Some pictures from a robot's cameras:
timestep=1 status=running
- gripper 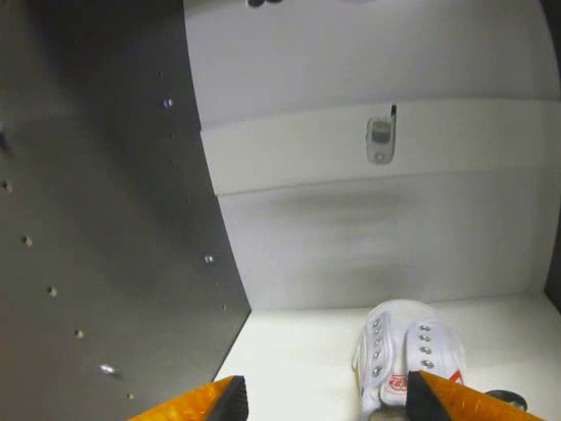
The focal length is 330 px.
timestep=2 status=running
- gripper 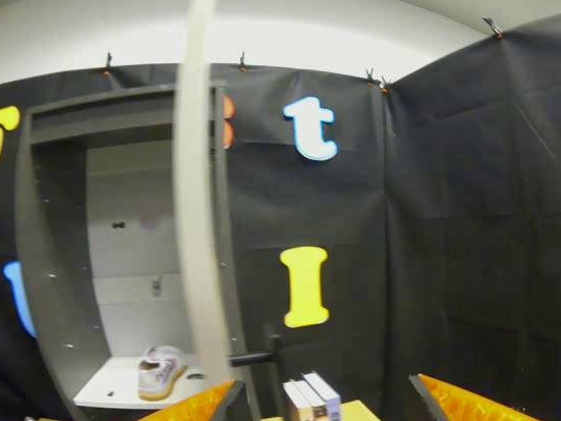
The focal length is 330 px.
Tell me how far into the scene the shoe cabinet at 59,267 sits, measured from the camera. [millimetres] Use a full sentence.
In camera coordinates, the shoe cabinet at 59,267 has a depth of 542 mm.
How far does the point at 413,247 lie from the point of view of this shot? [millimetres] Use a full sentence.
Seen from the camera, the point at 413,247 lies at a depth of 964 mm.
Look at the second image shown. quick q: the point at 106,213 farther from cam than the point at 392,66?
No
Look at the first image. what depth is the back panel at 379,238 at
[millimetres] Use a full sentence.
Looking through the camera, the back panel at 379,238 is about 298 mm away.
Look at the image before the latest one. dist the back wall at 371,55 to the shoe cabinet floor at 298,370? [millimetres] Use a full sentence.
The distance from the back wall at 371,55 to the shoe cabinet floor at 298,370 is 312 mm.
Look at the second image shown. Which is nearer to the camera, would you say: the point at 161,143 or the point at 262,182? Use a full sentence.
Of the point at 262,182 and the point at 161,143, the one nearer the lens is the point at 161,143.
